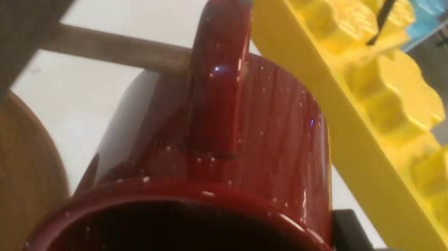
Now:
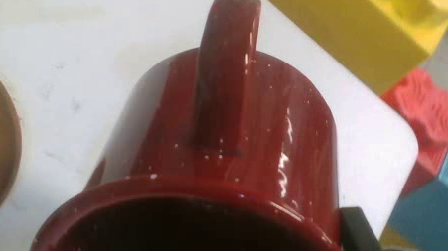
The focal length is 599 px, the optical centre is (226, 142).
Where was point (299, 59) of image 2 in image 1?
hidden
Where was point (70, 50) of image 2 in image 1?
hidden
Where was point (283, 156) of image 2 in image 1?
moved
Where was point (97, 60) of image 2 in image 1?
hidden
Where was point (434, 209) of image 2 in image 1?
out of view
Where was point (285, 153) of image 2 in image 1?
moved
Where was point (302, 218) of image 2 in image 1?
moved
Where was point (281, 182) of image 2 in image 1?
moved
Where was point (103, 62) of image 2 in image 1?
hidden
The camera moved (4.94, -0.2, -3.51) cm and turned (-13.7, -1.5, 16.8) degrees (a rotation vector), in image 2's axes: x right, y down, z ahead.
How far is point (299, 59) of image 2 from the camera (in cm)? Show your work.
Same point in image 1: hidden, so can't triangulate
Depth by eye ≈ 50.0 cm
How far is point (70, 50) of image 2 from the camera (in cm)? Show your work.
Same point in image 1: hidden, so can't triangulate
Depth by eye ≈ 39.7 cm
